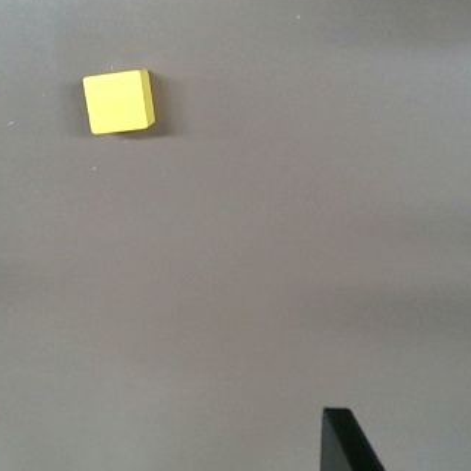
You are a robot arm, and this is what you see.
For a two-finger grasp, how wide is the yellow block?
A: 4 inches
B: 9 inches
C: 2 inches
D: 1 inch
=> C: 2 inches
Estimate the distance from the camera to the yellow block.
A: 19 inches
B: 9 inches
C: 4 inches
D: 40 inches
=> A: 19 inches
